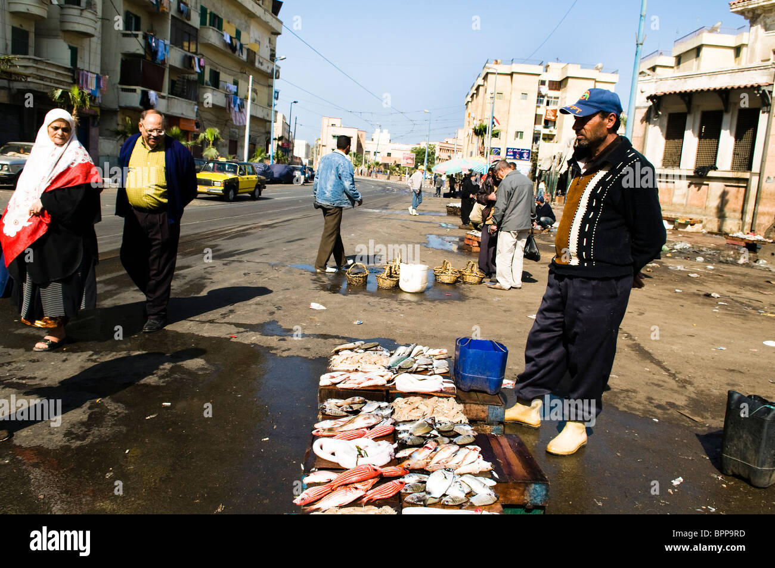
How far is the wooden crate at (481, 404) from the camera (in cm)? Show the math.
Edges: (456, 400), (505, 403)
Physical size ~ 33.1 cm
Size in the image = sqrt((505 - 456)**2 + (403 - 400)**2) = 49 px
Focal length ~ 550 px
Depth = focal length * physical size / size in the image = 550 * 33.1 / 49 = 371.5 cm
